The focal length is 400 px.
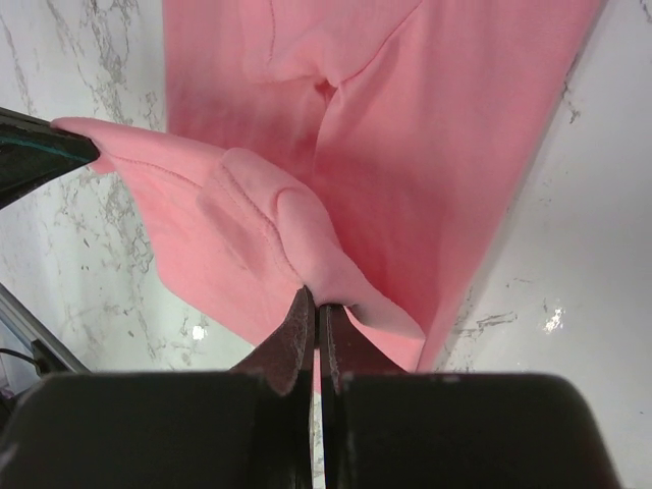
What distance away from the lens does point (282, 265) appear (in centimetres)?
15.9

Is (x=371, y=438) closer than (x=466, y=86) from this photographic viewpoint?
Yes

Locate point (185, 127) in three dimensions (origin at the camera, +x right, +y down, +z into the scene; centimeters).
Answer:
(-9.0, -7.7, 25.8)

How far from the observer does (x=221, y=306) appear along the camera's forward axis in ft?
0.915

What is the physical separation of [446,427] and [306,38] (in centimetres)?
17.4

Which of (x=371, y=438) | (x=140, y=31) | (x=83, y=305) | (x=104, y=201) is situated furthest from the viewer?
(x=83, y=305)

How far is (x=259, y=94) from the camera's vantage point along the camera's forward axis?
0.218 metres

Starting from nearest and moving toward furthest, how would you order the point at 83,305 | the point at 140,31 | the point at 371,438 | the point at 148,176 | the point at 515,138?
the point at 371,438
the point at 515,138
the point at 148,176
the point at 140,31
the point at 83,305

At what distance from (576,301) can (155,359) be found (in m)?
0.374

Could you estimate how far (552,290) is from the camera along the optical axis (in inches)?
6.51

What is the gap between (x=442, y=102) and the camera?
0.162 m

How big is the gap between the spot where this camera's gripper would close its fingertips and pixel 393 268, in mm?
62

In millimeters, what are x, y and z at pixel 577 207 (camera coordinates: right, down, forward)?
(97, -15, 151)

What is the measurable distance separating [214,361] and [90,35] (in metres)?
0.270

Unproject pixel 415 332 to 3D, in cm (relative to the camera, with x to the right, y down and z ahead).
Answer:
(4.2, 4.1, 18.5)

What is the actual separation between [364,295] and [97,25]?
0.945 feet

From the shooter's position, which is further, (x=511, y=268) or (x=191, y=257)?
(x=191, y=257)

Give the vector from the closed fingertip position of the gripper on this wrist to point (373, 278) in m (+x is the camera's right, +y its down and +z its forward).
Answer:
(0.027, -0.004, 0.057)

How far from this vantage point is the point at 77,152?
0.211 metres

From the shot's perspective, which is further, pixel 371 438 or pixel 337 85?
pixel 337 85

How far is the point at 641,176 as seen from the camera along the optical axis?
0.137m

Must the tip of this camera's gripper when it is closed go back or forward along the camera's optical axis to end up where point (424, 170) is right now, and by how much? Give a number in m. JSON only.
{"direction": "forward", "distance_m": 0.025}

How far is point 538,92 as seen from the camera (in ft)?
0.480

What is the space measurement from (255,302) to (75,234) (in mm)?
271

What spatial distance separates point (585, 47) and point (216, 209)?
0.158 m

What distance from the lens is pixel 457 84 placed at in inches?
6.21

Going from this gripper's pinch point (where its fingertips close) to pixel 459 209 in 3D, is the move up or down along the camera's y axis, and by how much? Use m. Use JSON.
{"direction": "up", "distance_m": 0.036}
